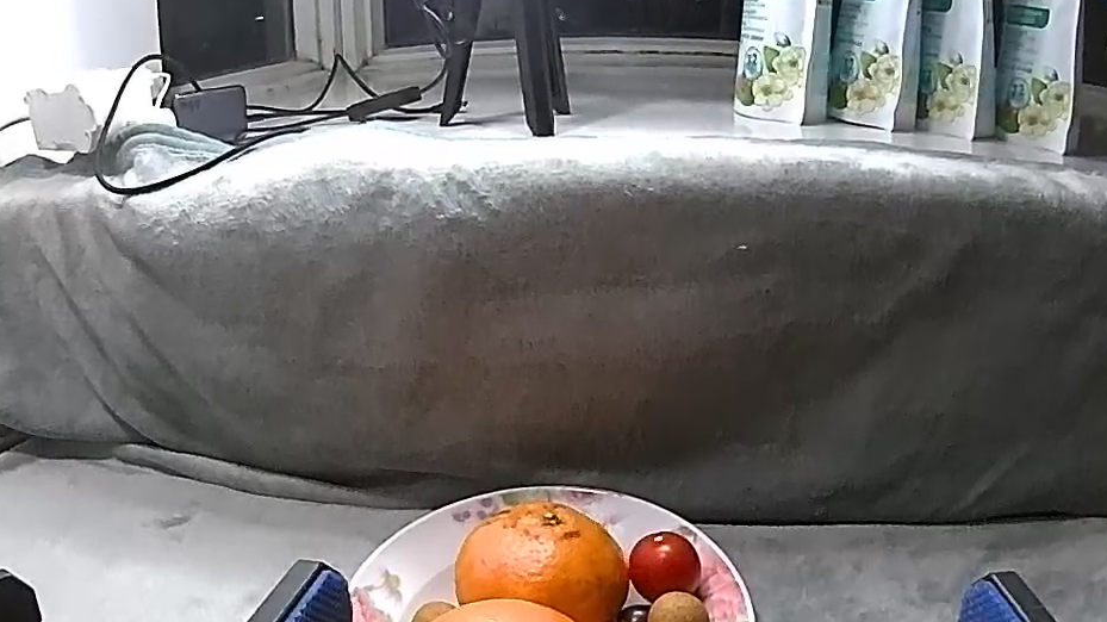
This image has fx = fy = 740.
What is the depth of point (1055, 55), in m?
0.42
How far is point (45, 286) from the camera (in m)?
0.37
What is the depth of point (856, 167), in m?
0.32
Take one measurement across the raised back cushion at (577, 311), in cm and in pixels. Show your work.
Actual size ≈ 17.5 cm
Edges: (570, 479), (586, 136)
Apparent size = √((586 - 570)² + (479 - 136)²) = 343 px
